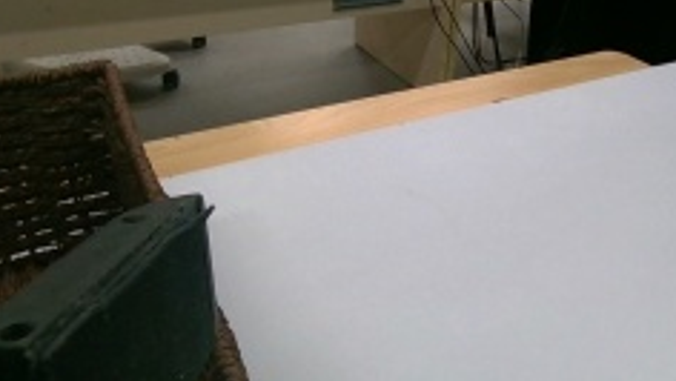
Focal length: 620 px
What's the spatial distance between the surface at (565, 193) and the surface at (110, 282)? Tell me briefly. Straight line: 438 millimeters.
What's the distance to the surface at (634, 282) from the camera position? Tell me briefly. It's roughly 379 millimeters from the lens.
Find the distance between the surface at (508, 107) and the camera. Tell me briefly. It's roughly 585 millimeters from the lens.
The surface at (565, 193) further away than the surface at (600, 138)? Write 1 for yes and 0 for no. 0
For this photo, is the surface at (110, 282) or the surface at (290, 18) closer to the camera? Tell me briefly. The surface at (110, 282) is closest.
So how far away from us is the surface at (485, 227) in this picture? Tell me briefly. Close to 430 millimeters.
